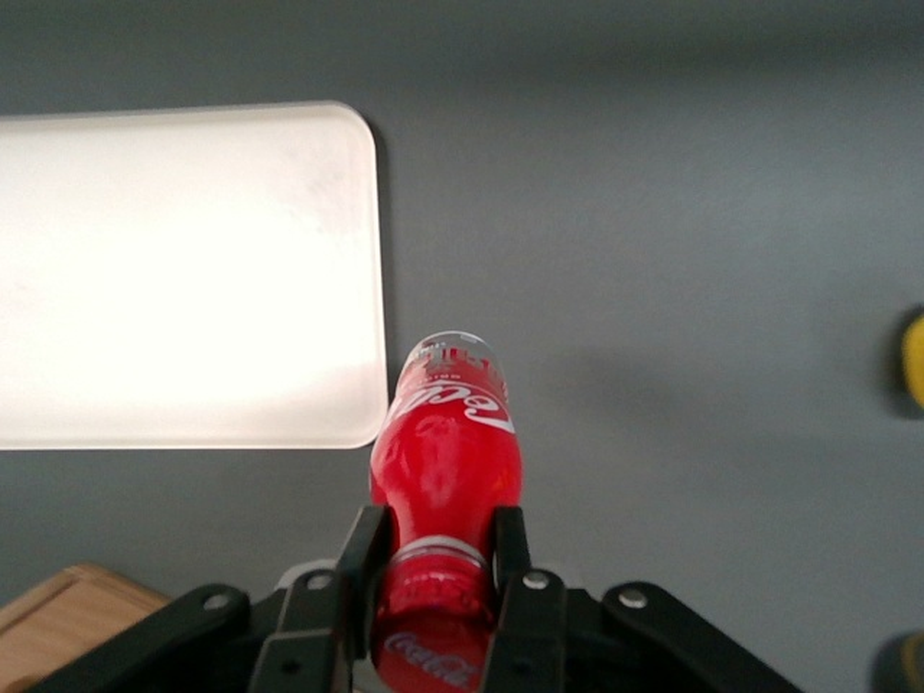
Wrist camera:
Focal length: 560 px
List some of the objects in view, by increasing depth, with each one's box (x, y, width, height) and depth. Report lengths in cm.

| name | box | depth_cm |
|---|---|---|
| white tray | [0, 104, 387, 345] | 44.8 |
| wooden board | [0, 565, 169, 128] | 46.1 |

